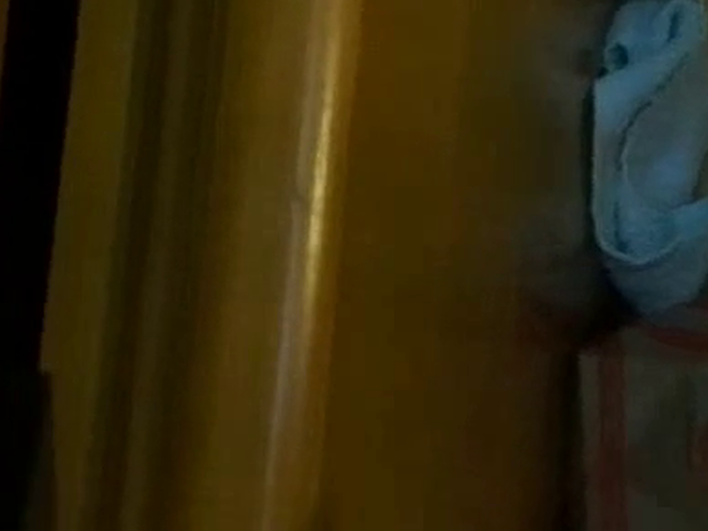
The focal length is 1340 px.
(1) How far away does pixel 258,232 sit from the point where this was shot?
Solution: about 30.5 cm
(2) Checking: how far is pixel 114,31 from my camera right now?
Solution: about 38.2 cm
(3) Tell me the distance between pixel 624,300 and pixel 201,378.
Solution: about 32.4 cm
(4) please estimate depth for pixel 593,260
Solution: about 57.0 cm
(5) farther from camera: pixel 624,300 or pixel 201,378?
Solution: pixel 624,300
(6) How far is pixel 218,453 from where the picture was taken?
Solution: about 30.1 cm
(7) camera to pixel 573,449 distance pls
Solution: about 52.9 cm
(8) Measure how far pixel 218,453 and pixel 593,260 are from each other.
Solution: about 30.2 cm
